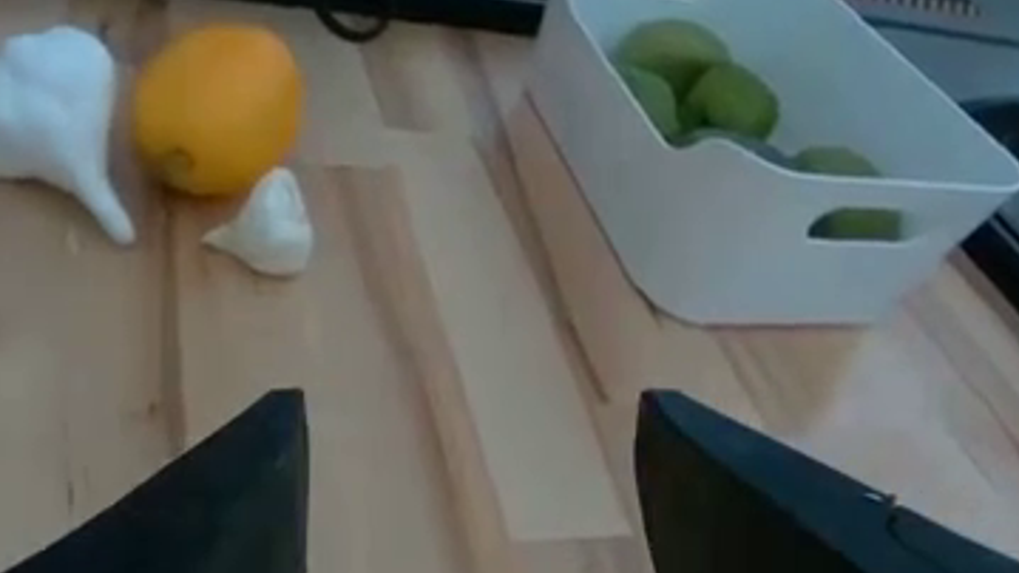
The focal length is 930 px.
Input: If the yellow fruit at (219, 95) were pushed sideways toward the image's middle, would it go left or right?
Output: right
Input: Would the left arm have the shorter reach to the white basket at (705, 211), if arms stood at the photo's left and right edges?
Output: no
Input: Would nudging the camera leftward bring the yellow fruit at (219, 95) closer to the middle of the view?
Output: yes
